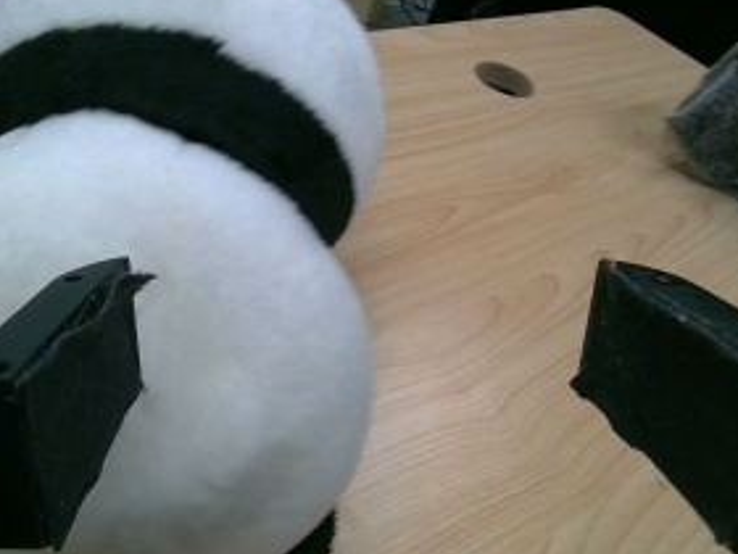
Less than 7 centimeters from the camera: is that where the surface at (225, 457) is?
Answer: No.
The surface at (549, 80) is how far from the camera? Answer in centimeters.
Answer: It's about 47.7 centimeters away.
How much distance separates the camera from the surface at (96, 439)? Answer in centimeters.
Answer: Estimated at 7.5 centimeters.
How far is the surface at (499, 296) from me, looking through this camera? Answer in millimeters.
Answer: Estimated at 296 millimeters.
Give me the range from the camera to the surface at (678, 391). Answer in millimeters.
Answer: About 78 millimeters.
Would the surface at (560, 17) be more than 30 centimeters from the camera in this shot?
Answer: Yes.
